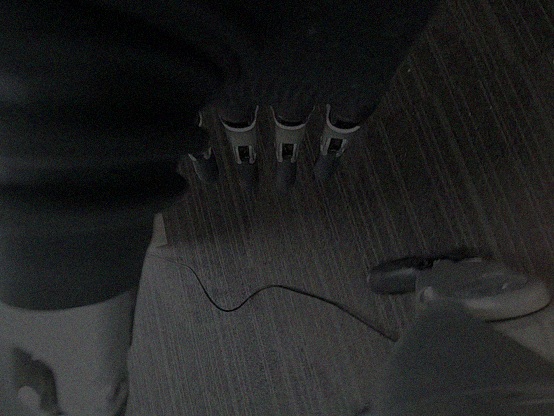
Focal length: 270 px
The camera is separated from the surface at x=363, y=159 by 60.2 cm.
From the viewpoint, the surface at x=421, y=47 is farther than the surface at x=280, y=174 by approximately 37.2 cm.
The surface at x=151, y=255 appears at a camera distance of 85.9 cm.
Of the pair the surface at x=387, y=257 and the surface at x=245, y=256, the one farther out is the surface at x=245, y=256.
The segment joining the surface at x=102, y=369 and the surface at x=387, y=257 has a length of 59.7 cm.
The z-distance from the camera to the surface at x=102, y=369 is 6.2 cm.
